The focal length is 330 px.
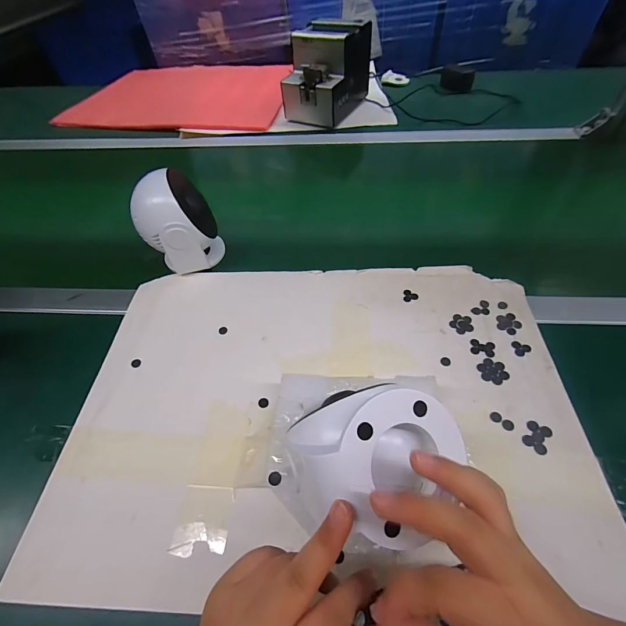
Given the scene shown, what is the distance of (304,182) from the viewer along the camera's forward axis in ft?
3.929

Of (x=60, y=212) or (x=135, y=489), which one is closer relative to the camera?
(x=135, y=489)

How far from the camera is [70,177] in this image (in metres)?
1.613

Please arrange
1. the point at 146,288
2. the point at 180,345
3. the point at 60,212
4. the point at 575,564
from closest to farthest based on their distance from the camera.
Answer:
the point at 575,564 < the point at 180,345 < the point at 146,288 < the point at 60,212

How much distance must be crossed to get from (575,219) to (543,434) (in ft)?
2.283

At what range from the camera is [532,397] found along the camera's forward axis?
1.072 feet

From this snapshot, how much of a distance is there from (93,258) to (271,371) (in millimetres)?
1967

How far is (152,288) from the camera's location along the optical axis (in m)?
0.446

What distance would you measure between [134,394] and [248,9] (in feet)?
3.420

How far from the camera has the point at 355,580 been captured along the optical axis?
17.8cm

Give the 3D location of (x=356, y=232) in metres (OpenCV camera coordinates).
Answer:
(0.164, -0.306, 1.243)

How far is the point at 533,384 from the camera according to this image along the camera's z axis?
33.4 centimetres

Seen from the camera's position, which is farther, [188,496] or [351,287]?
[351,287]

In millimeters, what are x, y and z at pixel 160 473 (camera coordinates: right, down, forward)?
(-143, 150, 306)

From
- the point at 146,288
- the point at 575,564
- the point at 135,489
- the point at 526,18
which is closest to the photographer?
the point at 575,564

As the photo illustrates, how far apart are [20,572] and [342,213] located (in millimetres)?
1179

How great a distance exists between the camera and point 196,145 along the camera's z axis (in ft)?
2.412

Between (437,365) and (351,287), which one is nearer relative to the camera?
(437,365)

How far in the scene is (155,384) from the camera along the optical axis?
1.185 feet

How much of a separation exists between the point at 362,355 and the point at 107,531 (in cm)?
28.3

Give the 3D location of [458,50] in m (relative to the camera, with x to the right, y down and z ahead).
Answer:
(0.412, -0.743, 0.929)

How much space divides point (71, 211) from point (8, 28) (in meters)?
1.139

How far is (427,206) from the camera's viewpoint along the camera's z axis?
1096mm
